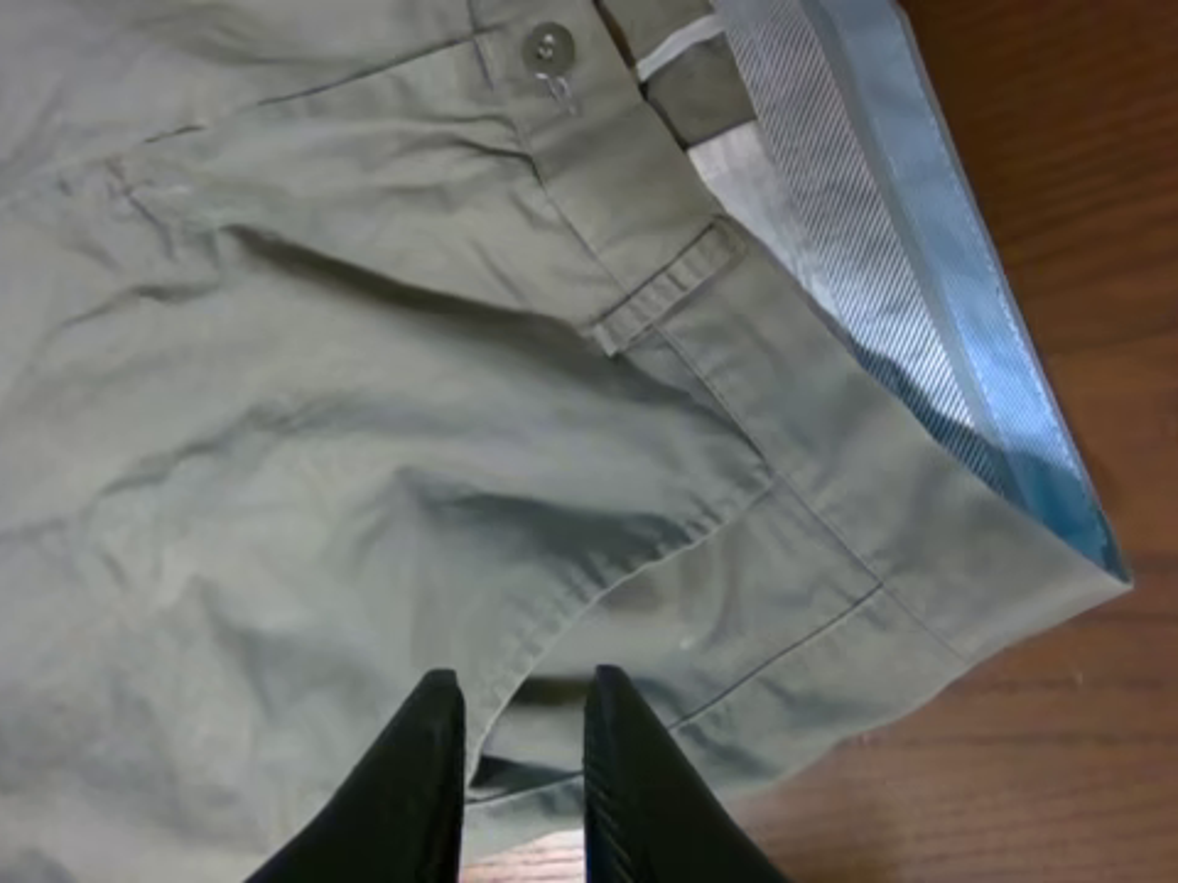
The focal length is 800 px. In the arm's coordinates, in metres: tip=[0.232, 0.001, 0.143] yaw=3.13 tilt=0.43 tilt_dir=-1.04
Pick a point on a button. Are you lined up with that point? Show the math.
Button: at (550, 45)
Going straight down, the gripper lands at: (639, 529)
Offset right in the picture ≈ -0.028 m
Offset up in the picture ≈ 0.140 m
Picture right, in the arm's axes = (cos(yaw), sin(yaw)) = (cos(3.13), sin(3.13)) = (-1.000, 0.012)
Picture up, in the arm's axes = (-sin(yaw), cos(yaw)) = (-0.012, -1.000)
Move = offset right * picture right + offset up * picture up = -0.028 * (-1.000, 0.012) + 0.140 * (-0.012, -1.000) = (0.026, -0.140) m
Goal = tip + move = (0.232, 0.001) + (0.026, -0.140) = (0.258, -0.139) m
Distance to move = sqrt(0.026^2 + (-0.140)^2) = 0.142 m
Lined up (within 0.02 m)? 0.142 >= 0.02, so no
